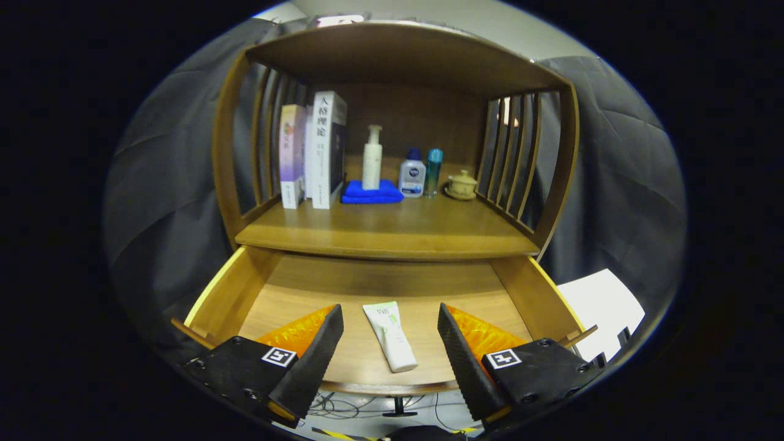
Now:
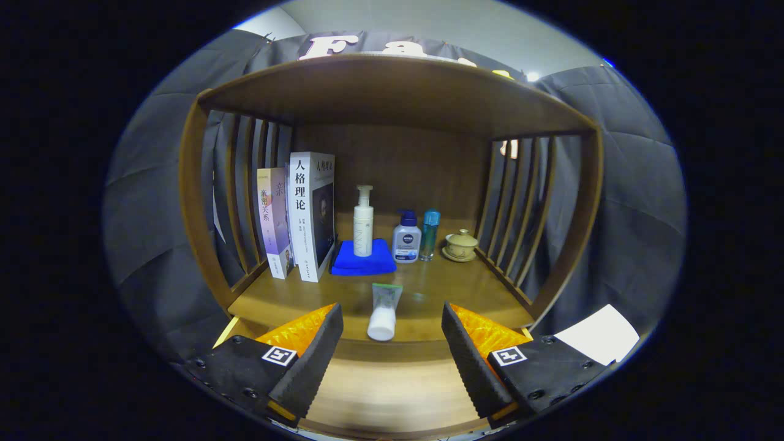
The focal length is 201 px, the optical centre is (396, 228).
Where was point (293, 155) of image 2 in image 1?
[318, 94]
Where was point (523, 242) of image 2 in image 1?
[518, 182]
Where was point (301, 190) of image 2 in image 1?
[323, 120]
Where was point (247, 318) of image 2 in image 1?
[255, 244]
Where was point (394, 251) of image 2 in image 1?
[401, 184]
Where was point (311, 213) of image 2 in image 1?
[329, 140]
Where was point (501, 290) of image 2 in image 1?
[502, 222]
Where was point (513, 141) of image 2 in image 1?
[506, 99]
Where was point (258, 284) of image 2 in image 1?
[269, 215]
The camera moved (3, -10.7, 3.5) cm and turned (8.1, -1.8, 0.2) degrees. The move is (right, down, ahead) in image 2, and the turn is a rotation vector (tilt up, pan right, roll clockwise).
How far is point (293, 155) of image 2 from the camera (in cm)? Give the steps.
Same point in image 1: (318, 94)
Lens distortion: too large to triangulate
Depth: about 26.9 cm
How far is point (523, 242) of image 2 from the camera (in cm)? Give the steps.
Same point in image 1: (518, 182)
Lens distortion: too large to triangulate
Depth: about 35.4 cm
